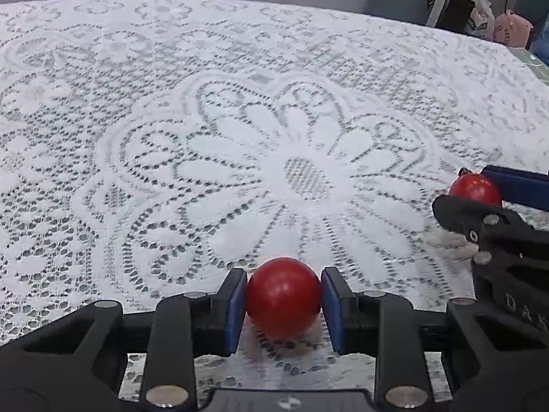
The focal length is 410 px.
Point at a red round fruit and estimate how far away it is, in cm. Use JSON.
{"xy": [284, 293], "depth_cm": 14.0}
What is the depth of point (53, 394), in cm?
5.4
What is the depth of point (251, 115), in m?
0.277
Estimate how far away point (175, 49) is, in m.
0.329
